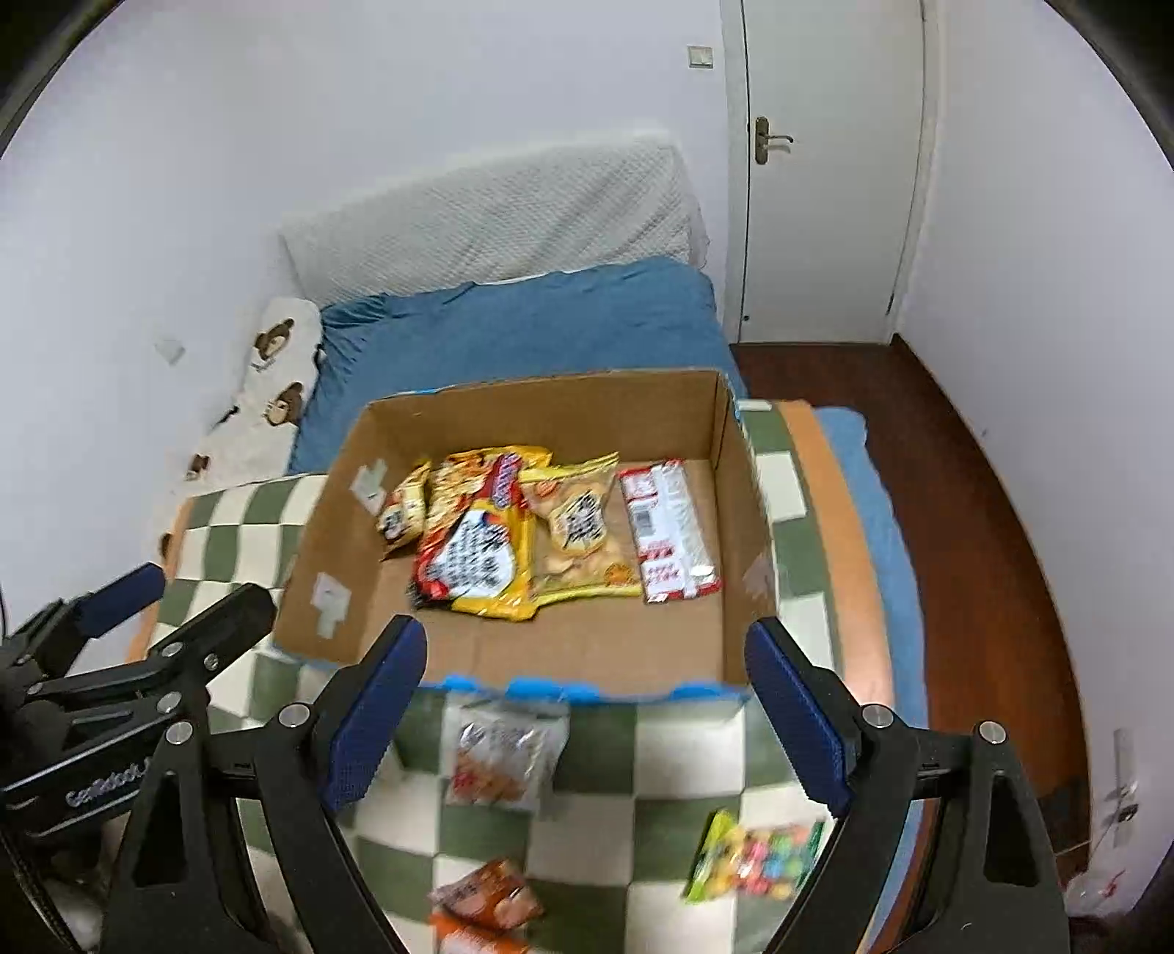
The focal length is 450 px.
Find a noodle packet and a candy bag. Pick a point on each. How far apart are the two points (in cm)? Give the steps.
Noodle packet: pixel (470, 568), depth: about 35.0 cm
Candy bag: pixel (585, 555), depth: about 35.0 cm
Difference in the image plane: about 9.2 cm
Depth difference = 35.0 - 35.0 = 0.0 cm
Distance = sqrt(difference in the image plane^2 + depth difference^2) = sqrt(9.2^2 + 0.0^2) = 9.2 cm
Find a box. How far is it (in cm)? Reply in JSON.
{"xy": [609, 647], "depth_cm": 32.6}
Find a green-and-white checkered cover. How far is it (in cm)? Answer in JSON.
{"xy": [642, 776], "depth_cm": 26.8}
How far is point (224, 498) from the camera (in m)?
0.445
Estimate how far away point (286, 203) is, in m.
1.136
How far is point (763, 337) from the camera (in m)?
1.752
